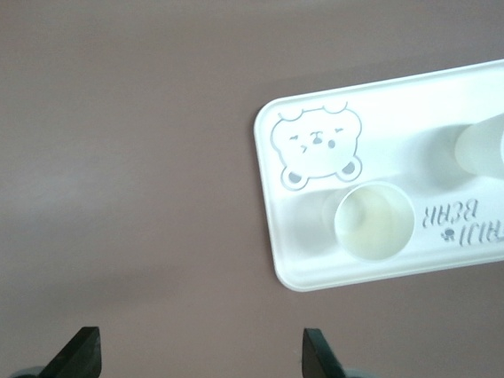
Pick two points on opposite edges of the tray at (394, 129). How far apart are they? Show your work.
Actual size: about 22.5 cm
Opposite edges: (376, 83), (406, 274)
Apparent size = sqrt((406 - 376)^2 + (274 - 83)^2) = 193 px
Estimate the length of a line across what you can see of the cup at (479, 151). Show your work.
Actual size: about 5.5 cm
Opposite edges: (479, 122), (479, 175)
Apparent size = 175 - 122 = 53 px
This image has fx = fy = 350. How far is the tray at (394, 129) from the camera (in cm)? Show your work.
Depth = focal length * actual size / apparent size = 350 * 22.5 / 193 = 40.8 cm
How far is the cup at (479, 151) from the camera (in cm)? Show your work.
Depth = focal length * actual size / apparent size = 350 * 5.5 / 53 = 36.3 cm
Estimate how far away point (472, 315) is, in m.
0.415
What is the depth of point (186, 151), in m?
0.397
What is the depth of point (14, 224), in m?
0.412
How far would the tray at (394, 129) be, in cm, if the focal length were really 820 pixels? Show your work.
Depth = focal length * actual size / apparent size = 820 * 22.5 / 193 = 95.6 cm
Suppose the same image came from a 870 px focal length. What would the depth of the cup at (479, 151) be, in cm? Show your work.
Depth = focal length * actual size / apparent size = 870 * 5.5 / 53 = 90.3 cm
